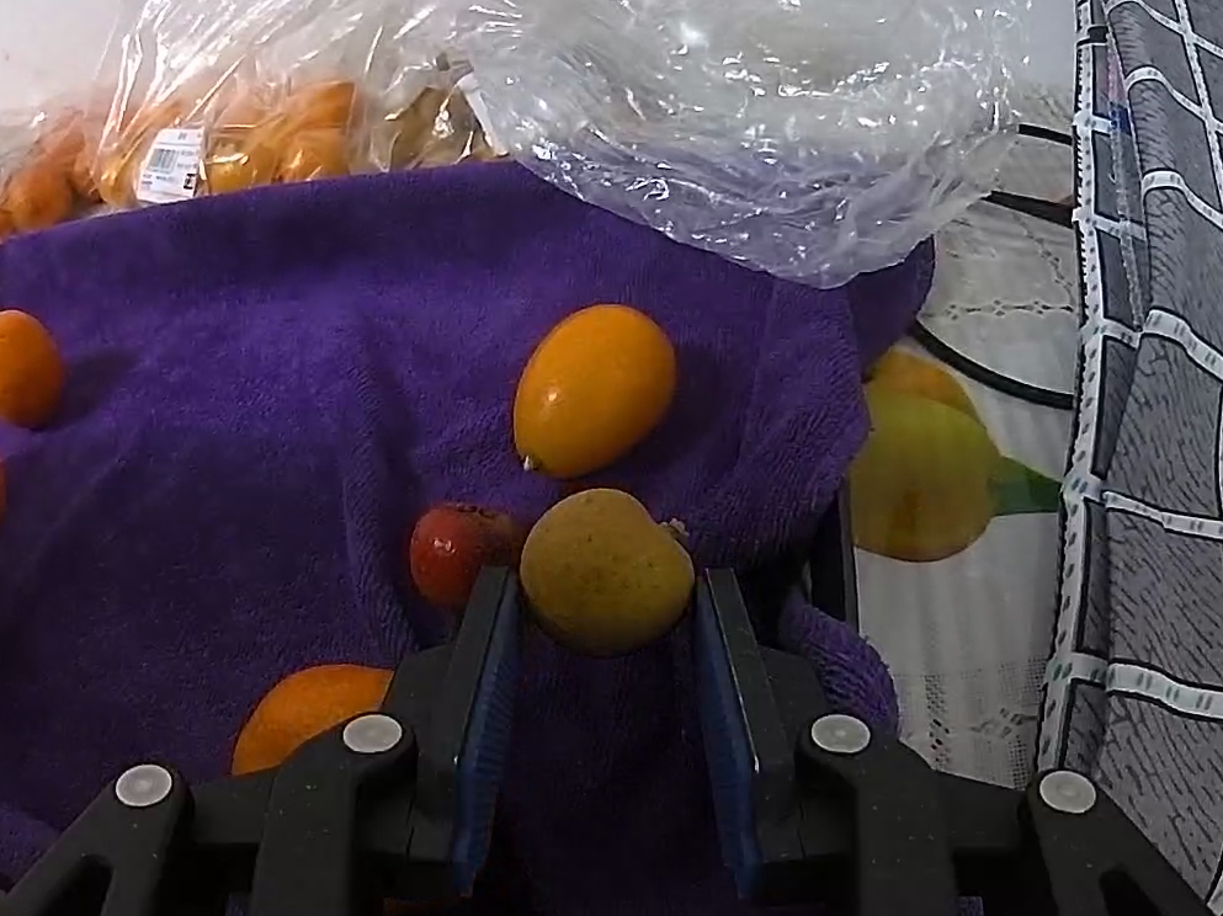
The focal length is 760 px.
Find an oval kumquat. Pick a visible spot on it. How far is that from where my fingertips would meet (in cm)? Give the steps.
Where the fingertips would meet: pixel (612, 604), depth ≈ 12.9 cm
Oval kumquat: pixel (593, 389), depth ≈ 16.0 cm
Ahead = object depth - fingertip depth = 16.0 - 12.9 = 3.1 cm
Right of the fingertips ≈ -0.4 cm
Down from the fingertips ≈ -3.8 cm
Distance = √(ahead² + right² + down²) = √(3.1² + (-0.4)² + (-3.8)²) = 4.9 cm
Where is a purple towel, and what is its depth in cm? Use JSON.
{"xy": [297, 361], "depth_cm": 21.2}
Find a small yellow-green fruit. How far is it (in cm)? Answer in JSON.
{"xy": [605, 570], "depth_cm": 11.0}
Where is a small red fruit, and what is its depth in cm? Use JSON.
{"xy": [455, 550], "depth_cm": 13.9}
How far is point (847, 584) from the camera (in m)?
0.112
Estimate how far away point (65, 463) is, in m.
0.196
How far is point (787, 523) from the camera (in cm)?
12.8
